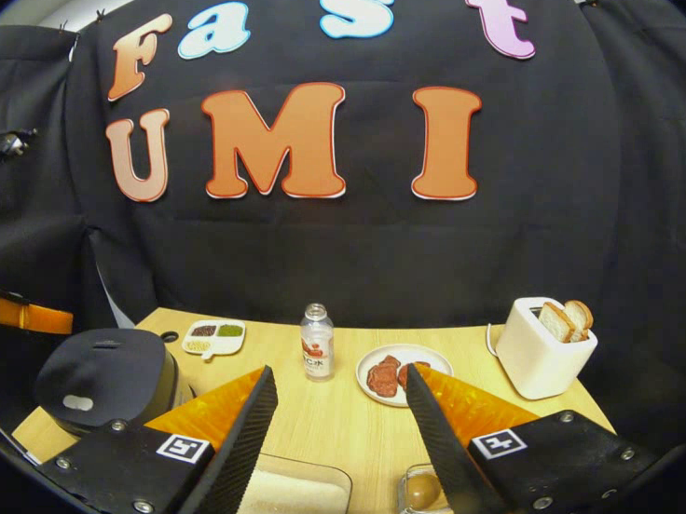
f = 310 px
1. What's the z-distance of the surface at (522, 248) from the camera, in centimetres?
70.4 centimetres
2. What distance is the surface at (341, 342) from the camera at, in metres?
0.735 metres
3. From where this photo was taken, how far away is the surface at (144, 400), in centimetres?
27.7 centimetres
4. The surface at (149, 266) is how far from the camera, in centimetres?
78.4 centimetres
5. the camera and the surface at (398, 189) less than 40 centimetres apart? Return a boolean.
false
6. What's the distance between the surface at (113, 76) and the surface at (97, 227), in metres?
0.572 metres
